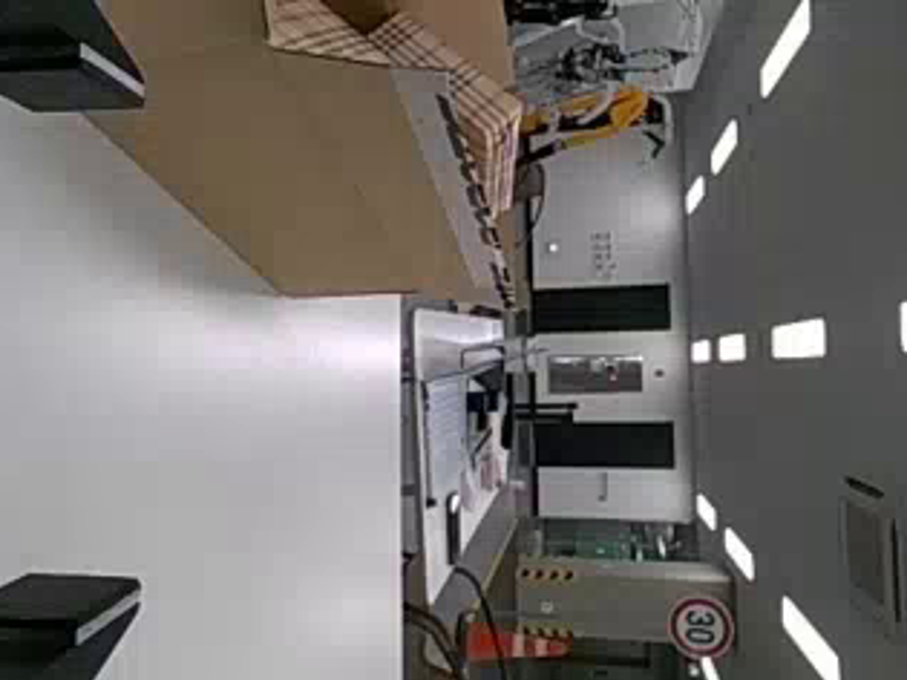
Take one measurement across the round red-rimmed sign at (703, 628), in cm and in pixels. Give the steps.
True size ≈ 42.5 cm
Edge pixels: (672, 628), (732, 628)
Apparent size = 732 - 672 = 60 px
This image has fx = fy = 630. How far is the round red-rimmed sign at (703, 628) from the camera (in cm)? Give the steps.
Distance = focal length · true size / apparent size = 630 · 42.5 / 60 = 446.2 cm
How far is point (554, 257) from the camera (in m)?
10.42
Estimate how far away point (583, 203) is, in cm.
1026.4
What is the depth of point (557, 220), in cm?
1036.4
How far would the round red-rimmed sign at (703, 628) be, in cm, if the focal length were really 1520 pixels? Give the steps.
Distance = focal length · true size / apparent size = 1520 · 42.5 / 60 = 1076.7 cm
